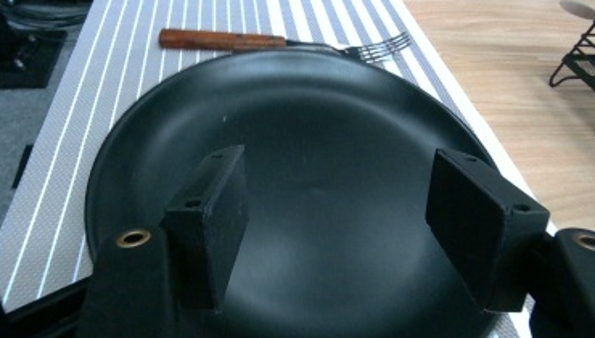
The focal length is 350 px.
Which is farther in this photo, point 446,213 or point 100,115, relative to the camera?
point 100,115

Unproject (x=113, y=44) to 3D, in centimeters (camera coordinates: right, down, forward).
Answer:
(-14.4, -9.8, 27.4)

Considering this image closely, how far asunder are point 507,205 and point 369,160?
0.472 feet

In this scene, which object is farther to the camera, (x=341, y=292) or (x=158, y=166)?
(x=158, y=166)

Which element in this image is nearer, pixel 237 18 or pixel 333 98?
pixel 333 98

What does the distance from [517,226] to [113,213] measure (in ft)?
0.521

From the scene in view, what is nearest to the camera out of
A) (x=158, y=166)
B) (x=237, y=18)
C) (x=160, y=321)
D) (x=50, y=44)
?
(x=160, y=321)

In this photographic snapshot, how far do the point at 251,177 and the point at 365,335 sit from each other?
9.9cm

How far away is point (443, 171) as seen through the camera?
0.096 metres

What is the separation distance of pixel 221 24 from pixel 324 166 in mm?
179

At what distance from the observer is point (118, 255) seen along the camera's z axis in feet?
0.213

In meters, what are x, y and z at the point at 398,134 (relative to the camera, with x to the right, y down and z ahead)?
(0.067, -0.023, 0.231)

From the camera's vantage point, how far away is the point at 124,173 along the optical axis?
17.8cm

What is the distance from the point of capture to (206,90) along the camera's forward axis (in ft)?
0.729

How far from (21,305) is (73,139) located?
0.099 meters

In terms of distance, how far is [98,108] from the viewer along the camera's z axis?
23.1 centimetres

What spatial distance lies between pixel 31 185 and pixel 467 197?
21.5 cm

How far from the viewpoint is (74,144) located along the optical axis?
8.33 inches

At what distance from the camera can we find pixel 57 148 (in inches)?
8.20

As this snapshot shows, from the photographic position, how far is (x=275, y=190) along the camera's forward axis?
195 mm

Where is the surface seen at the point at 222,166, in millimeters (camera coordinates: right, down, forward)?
(-19, -1, 90)

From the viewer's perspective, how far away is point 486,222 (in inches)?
3.03

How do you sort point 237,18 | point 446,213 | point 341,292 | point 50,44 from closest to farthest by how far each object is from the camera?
point 446,213 < point 341,292 < point 237,18 < point 50,44
